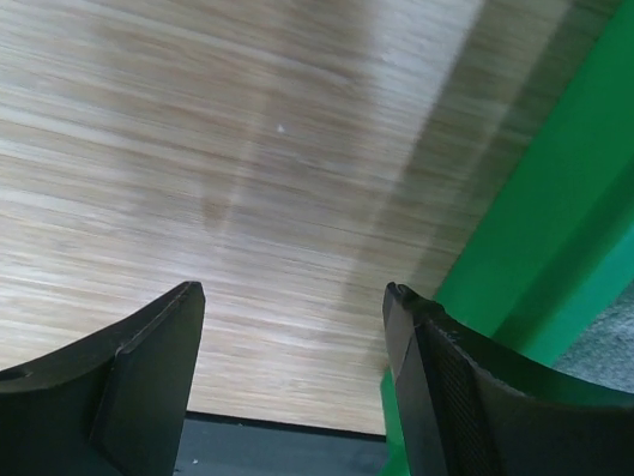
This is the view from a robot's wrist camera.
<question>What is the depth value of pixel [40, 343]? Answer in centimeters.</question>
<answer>18.3 cm.</answer>
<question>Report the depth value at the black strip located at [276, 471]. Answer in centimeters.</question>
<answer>24.9 cm.</answer>
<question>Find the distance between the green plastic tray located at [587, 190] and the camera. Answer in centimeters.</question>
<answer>11.5 cm.</answer>
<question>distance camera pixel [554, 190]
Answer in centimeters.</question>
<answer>12.8 cm.</answer>
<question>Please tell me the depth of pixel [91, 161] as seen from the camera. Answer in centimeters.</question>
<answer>13.9 cm.</answer>
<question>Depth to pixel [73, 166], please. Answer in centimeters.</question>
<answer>13.9 cm.</answer>
